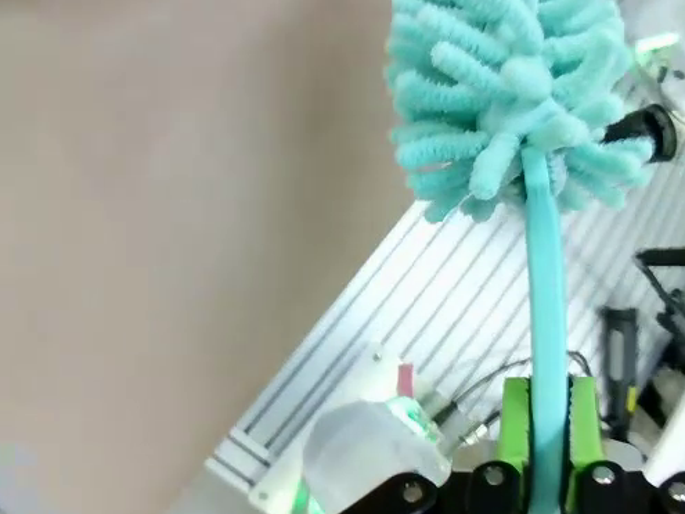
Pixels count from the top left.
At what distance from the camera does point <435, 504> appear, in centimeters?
Looks like 9.5 centimeters.
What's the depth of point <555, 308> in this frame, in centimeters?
Close to 12.7 centimeters.
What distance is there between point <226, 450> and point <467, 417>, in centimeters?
24.0 centimeters or so.
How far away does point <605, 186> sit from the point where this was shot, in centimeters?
It's 15.2 centimeters away.
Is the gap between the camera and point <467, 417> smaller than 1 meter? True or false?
True.
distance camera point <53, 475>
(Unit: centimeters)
It's 32.3 centimeters away.
